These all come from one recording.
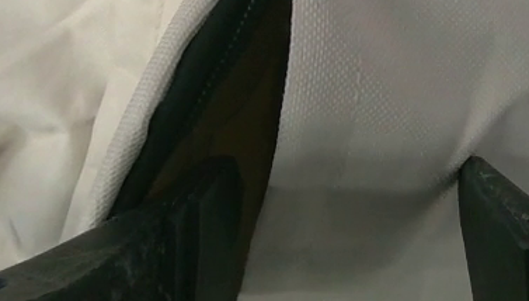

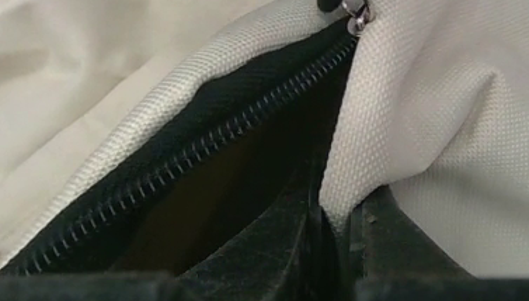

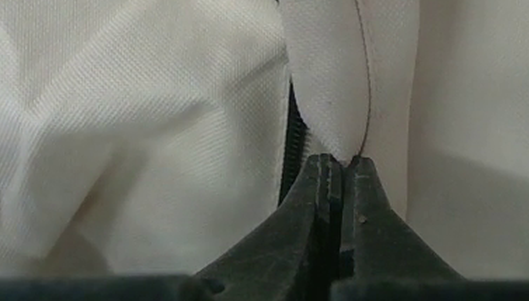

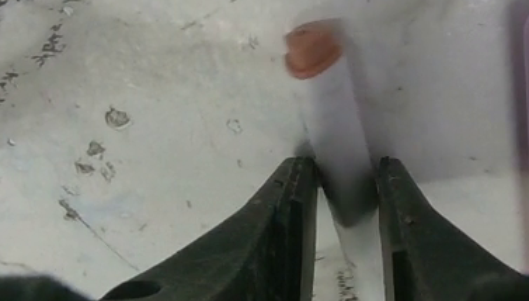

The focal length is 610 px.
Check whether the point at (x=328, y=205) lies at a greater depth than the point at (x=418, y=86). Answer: Yes
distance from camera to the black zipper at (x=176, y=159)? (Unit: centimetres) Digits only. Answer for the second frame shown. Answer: 11.7
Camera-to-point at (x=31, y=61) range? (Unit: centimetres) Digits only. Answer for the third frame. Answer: 16.8
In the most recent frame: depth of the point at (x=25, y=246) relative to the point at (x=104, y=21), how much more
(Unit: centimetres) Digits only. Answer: 4.7
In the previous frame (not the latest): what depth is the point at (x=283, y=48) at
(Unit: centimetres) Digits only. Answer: 14.8
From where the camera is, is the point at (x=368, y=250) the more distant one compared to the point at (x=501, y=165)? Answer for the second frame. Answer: No
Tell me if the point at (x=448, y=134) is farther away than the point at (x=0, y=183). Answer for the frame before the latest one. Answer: No
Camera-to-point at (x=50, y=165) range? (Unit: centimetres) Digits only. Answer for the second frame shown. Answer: 30.5
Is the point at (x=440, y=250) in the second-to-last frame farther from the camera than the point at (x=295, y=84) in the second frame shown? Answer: Yes
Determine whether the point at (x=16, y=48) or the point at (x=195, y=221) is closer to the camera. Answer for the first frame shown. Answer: point at (x=195, y=221)
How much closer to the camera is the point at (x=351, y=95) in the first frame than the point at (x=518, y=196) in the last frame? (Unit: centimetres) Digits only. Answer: 2.4
